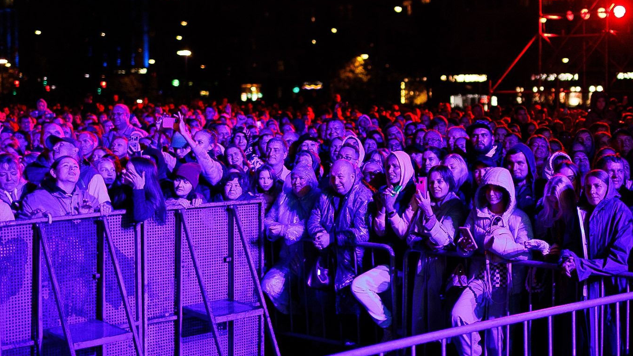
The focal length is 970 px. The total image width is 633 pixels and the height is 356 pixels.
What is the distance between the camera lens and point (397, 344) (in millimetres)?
4704

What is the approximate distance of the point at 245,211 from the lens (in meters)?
8.61

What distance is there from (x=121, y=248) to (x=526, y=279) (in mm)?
3201

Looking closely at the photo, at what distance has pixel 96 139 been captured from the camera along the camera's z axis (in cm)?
1417

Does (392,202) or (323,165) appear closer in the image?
(392,202)

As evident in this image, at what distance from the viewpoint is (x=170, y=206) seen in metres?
8.18

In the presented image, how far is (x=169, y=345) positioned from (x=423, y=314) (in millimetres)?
2160

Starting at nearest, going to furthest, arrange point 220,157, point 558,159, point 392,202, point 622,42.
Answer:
point 392,202
point 558,159
point 220,157
point 622,42

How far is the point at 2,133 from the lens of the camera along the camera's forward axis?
15.8 metres

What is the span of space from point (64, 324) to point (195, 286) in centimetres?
142

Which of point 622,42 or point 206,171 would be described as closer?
point 206,171

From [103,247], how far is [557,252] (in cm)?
354

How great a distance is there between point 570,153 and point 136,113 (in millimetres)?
18391

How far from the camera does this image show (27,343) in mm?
7251

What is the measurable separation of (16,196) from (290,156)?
16.8 ft

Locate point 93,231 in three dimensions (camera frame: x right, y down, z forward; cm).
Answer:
(-175, 42, 762)

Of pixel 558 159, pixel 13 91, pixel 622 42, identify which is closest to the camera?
pixel 558 159

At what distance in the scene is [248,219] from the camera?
865 centimetres

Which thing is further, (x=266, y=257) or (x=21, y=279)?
(x=266, y=257)

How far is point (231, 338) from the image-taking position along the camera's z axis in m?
8.54

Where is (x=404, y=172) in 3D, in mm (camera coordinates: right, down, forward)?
(809, -53, 8830)

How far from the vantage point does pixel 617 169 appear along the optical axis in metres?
8.15

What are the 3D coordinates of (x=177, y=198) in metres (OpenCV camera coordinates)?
(-1.34, 0.20, 9.34)
